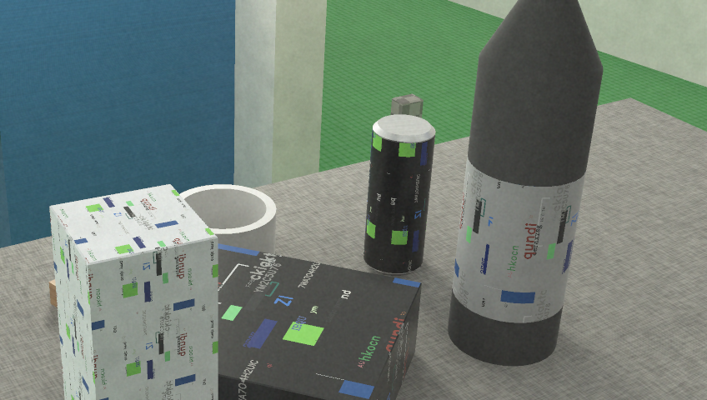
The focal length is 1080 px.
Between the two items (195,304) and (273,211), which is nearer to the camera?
(195,304)

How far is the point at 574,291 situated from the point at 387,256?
0.546ft

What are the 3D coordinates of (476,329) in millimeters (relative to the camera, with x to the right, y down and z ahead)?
(95, 100, 832)

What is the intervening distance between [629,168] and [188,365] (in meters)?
0.70

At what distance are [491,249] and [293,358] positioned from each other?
176mm

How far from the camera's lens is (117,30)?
2.12 meters

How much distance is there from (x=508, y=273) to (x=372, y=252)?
0.17m

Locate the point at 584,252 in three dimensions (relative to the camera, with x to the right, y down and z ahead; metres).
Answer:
(0.214, 0.048, 1.005)

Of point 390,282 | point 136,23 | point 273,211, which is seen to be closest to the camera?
point 390,282

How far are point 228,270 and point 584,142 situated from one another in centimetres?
27.9

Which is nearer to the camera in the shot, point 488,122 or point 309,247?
point 488,122

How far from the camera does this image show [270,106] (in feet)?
7.28

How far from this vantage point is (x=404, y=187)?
0.90 metres

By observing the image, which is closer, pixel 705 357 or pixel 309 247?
pixel 705 357

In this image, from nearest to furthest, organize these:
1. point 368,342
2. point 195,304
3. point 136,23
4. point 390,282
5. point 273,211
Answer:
1. point 195,304
2. point 368,342
3. point 390,282
4. point 273,211
5. point 136,23

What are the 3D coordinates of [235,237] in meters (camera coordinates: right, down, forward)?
(-0.098, 0.032, 0.903)

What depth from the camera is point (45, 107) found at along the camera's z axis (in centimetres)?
210.1

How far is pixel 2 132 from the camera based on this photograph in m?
2.07

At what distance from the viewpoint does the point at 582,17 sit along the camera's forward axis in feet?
2.44

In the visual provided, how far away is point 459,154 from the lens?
46.69 inches

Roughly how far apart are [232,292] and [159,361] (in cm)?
19.2

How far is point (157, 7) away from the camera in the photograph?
215.1 cm

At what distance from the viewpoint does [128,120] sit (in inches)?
87.33
